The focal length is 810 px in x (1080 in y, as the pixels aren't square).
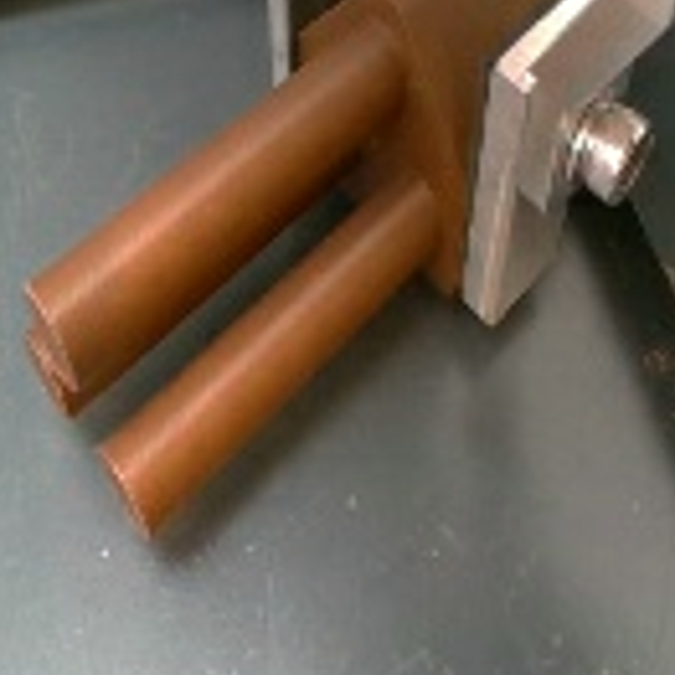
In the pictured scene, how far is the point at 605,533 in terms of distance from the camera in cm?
12.8

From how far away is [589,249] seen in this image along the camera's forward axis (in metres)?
0.153

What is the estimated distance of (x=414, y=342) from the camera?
143 millimetres

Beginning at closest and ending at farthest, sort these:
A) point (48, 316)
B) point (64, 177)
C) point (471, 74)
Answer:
1. point (48, 316)
2. point (471, 74)
3. point (64, 177)

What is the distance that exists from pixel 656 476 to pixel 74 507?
9.4 cm

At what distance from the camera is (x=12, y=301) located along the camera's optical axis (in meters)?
0.145

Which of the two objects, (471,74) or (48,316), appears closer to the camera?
(48,316)

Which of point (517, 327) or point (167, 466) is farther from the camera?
point (517, 327)

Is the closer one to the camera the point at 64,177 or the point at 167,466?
the point at 167,466

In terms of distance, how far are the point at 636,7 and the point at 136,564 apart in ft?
0.313

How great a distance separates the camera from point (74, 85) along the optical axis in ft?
0.558

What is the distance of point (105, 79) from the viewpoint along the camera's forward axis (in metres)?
0.171

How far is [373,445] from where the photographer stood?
134 millimetres

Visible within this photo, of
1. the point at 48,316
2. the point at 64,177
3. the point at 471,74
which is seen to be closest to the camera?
the point at 48,316

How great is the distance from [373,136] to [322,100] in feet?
0.038

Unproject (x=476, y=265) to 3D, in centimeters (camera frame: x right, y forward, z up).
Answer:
(2.3, 13.2, 0.9)

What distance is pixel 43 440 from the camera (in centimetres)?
13.3

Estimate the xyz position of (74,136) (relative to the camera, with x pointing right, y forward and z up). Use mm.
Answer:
(-53, 163, 30)

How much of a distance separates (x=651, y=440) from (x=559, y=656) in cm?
3.5

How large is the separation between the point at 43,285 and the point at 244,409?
3.1 centimetres

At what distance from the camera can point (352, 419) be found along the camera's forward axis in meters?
0.136

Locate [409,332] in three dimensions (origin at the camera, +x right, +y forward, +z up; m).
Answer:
(0.013, 0.144, 0.001)

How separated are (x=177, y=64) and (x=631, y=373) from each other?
0.104 metres
